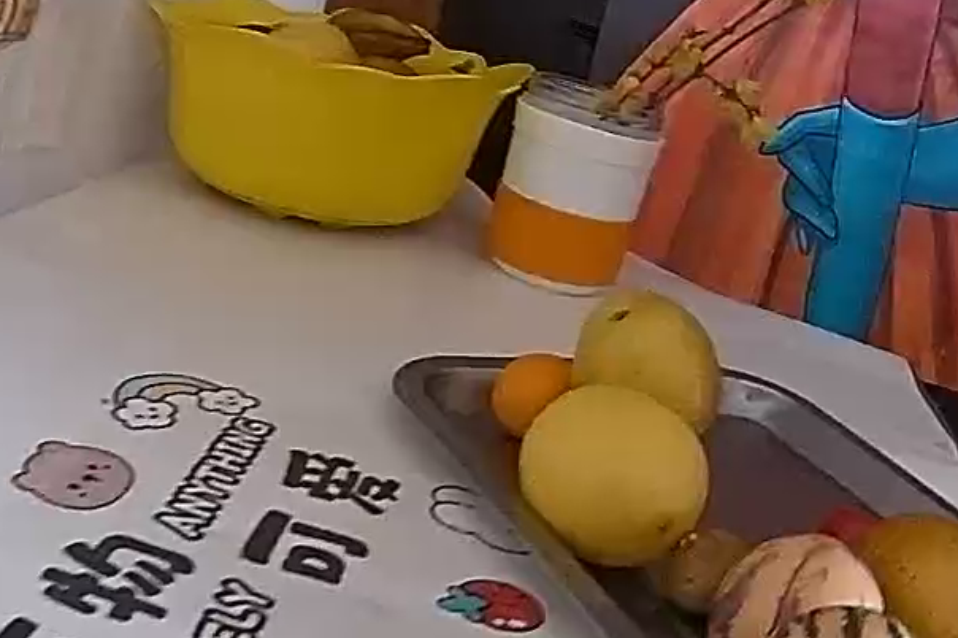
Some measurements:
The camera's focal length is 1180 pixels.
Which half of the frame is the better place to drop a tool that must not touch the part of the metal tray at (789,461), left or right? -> left
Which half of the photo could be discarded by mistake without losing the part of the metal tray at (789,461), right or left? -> left
